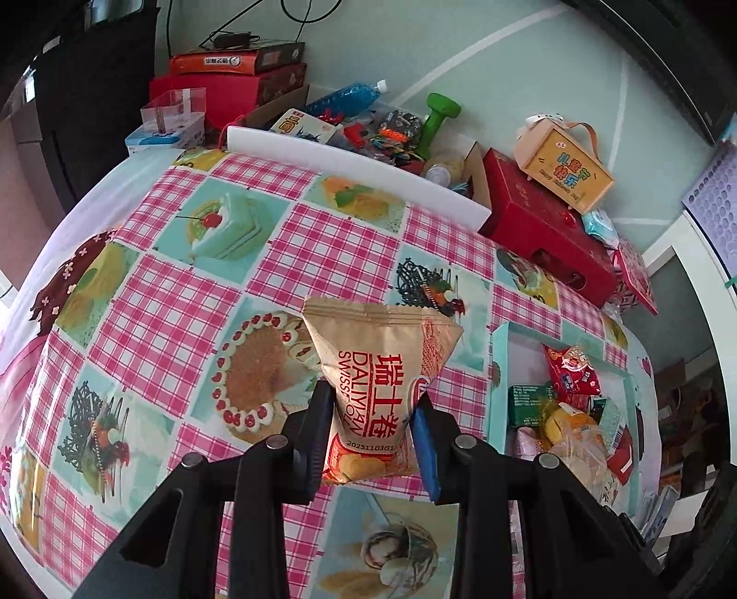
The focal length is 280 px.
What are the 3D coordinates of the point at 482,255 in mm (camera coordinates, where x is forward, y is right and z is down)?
(331, 145, -78)

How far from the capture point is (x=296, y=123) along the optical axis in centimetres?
39.5

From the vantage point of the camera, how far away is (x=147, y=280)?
0.688 feet

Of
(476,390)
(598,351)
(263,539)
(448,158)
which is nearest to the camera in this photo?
(263,539)

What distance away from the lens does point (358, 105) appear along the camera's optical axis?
0.450 meters

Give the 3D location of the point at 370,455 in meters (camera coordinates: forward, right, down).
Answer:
(0.103, 0.001, 0.054)

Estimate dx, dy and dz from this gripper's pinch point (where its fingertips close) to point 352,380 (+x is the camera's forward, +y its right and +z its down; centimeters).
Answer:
(-3.1, -0.5, -1.2)

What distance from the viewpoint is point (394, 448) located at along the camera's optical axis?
10.4 cm

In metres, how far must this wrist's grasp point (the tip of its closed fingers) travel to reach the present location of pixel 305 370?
0.100

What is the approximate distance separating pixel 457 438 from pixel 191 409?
0.628 ft

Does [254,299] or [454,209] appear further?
[454,209]

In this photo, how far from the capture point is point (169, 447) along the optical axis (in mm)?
157

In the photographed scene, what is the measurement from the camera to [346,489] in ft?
0.595

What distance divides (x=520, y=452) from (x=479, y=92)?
25.10 inches

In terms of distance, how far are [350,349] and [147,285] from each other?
0.233 m

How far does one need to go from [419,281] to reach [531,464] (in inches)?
9.46

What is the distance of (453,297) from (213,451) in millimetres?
269

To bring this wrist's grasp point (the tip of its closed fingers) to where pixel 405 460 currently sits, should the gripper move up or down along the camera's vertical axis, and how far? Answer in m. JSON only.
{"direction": "down", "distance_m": 0.026}

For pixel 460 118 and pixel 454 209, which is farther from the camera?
pixel 460 118

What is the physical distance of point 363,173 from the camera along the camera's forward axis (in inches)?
13.48

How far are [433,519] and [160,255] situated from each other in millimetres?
348

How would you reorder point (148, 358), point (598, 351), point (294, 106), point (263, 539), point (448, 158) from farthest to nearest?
point (294, 106)
point (448, 158)
point (598, 351)
point (148, 358)
point (263, 539)

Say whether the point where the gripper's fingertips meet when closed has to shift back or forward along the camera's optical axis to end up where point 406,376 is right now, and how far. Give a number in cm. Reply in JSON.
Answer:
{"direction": "back", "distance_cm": 2.9}

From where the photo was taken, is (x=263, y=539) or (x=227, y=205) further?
(x=227, y=205)

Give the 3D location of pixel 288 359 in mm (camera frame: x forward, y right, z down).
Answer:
(218, -63, 34)

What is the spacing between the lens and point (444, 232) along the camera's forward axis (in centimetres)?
32.8

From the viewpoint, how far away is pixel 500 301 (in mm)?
311
